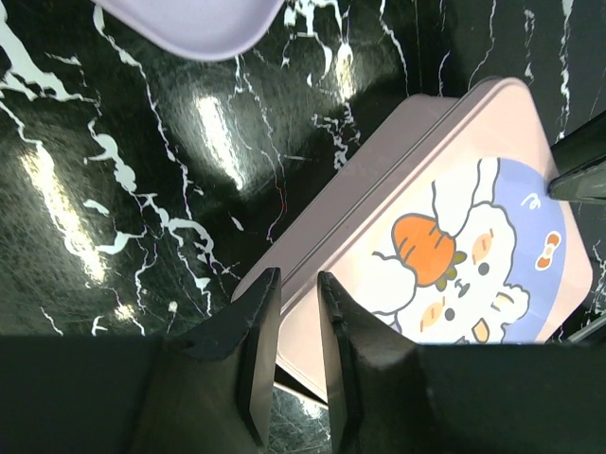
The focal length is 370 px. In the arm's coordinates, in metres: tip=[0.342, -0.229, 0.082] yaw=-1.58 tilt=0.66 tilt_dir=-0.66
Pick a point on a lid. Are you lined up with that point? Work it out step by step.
Lid: pixel (206, 30)
Going straight down, the gripper lands at: (248, 224)
Offset right in the image ≈ -0.018 m
Offset up in the image ≈ 0.096 m
Image right, in the arm's axes = (cos(yaw), sin(yaw)) = (cos(-1.58), sin(-1.58)) = (-0.009, -1.000)
Image up, in the arm's axes = (-sin(yaw), cos(yaw)) = (1.000, -0.009)
Move = offset right * image right + offset up * image up = -0.018 * (-0.009, -1.000) + 0.096 * (1.000, -0.009) = (0.096, 0.017) m
Target = tip + move = (0.342, -0.229) + (0.096, 0.017) = (0.438, -0.212) m
Distance to move = sqrt(0.096^2 + 0.017^2) = 0.097 m
Lined up (within 0.02 m)? 0.097 >= 0.02, so no
